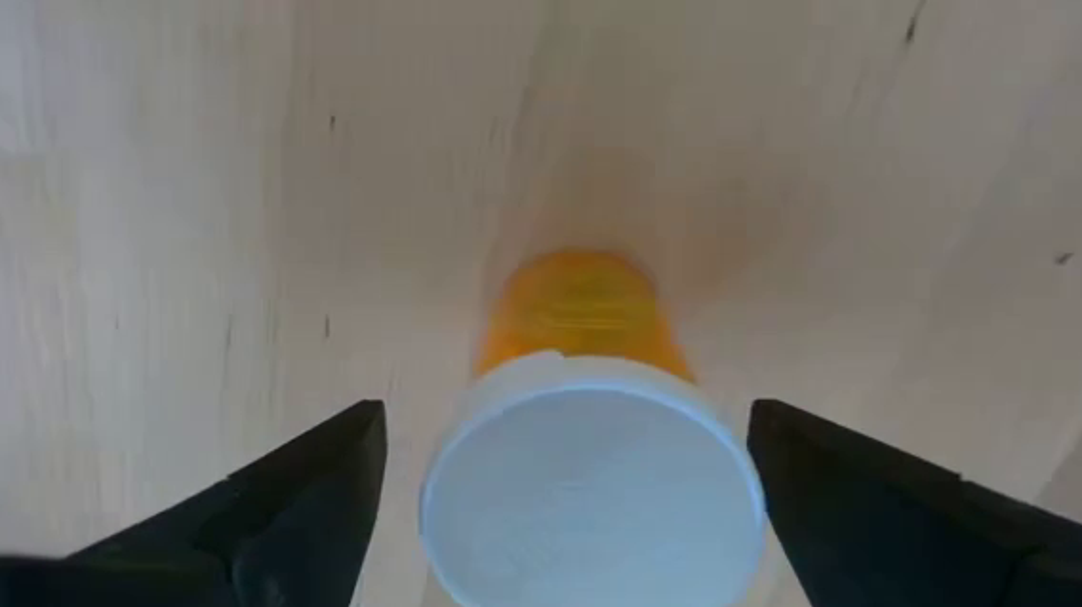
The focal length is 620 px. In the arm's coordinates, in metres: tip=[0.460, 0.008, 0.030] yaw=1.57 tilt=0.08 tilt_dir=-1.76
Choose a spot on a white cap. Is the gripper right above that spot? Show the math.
White cap: pixel (593, 509)
Going straight down, the gripper lands at: (557, 439)
Offset right in the picture ≈ 0.004 m
Offset up in the picture ≈ 0.007 m (as if seen from straight overhead; perspective puts the point's pixel below the landing spot)
Picture right, in the arm's axes = (cos(yaw), sin(yaw)) = (cos(1.57), sin(1.57)) = (0.001, 1.000)
Picture up, in the arm's axes = (-sin(yaw), cos(yaw)) = (-1.000, 0.001)
Move = offset right × picture right + offset up × picture up = 0.004 × (0.001, 1.000) + 0.007 × (-1.000, 0.001) = (-0.007, 0.004) m
Target = tip + move = (0.460, 0.008) + (-0.007, 0.004) = (0.453, 0.012) m
Length of the move = √((-0.007)² + 0.004²) = 0.008 m
Lined up (within 0.02 m)? 0.008 < 0.02, so yes
